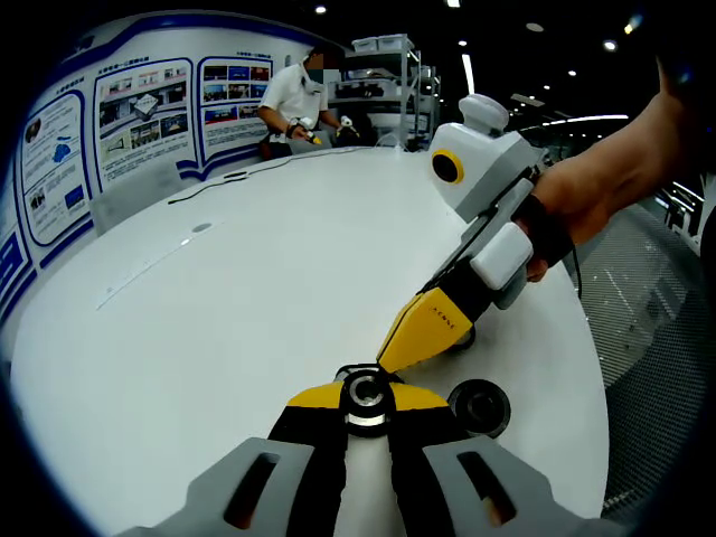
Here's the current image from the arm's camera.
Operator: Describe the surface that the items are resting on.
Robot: They are on a large white tabletop with a curved look.
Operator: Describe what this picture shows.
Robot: A gripper with yellow tips holds a small round dark part over a white table while a hand at the right works a second yellow-tipped gripper, with a person in a white shirt, shelves and wall posters in the background.
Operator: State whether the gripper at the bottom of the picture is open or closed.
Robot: Closed around an object
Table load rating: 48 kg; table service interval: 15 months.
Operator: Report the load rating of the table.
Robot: The table's load rating is 48 kg.
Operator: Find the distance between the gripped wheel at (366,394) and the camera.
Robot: about 12.8 centimetres
